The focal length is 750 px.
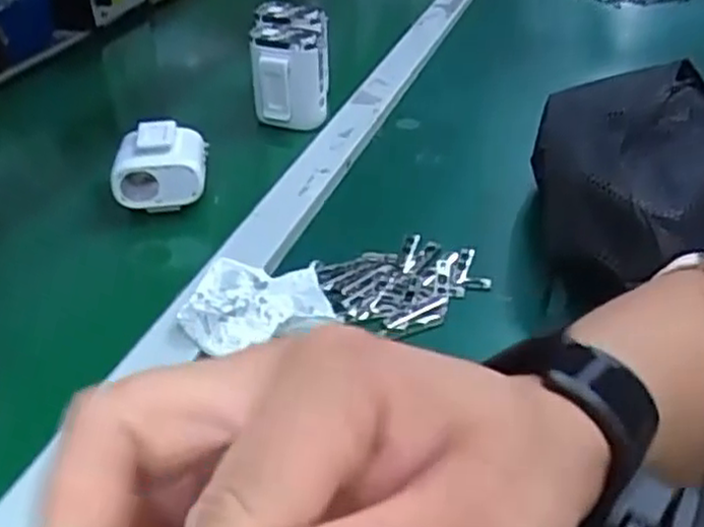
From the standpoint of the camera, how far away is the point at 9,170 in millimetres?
956

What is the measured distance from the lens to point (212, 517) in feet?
0.426

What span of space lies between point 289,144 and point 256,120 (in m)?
0.046

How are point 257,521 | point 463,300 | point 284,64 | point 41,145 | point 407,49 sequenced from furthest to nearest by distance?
point 41,145
point 407,49
point 284,64
point 463,300
point 257,521

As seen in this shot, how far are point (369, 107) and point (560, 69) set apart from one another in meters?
0.328

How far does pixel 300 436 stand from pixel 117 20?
97.6 centimetres

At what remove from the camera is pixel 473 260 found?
508 mm

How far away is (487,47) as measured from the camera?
94.7 cm

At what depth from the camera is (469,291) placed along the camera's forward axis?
0.485 meters

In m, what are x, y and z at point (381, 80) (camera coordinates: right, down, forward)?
(0.028, -0.183, 0.774)

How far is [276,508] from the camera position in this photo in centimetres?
13.1

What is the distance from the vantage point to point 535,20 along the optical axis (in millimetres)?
1018

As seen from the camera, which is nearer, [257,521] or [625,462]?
[257,521]

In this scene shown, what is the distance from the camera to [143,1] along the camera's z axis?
1044 millimetres

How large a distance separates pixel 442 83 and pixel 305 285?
45.4 cm

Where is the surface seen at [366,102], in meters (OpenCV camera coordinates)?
(0.012, -0.155, 0.739)

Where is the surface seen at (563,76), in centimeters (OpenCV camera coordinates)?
(25.0, -22.1, 93.3)

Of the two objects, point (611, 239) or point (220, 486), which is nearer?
point (220, 486)

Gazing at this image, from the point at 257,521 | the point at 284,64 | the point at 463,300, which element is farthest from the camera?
the point at 284,64

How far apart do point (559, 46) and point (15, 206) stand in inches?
28.94

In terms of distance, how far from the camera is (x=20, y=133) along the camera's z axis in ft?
3.049

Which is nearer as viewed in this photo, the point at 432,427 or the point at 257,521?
the point at 257,521

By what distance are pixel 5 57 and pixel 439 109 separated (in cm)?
51.4
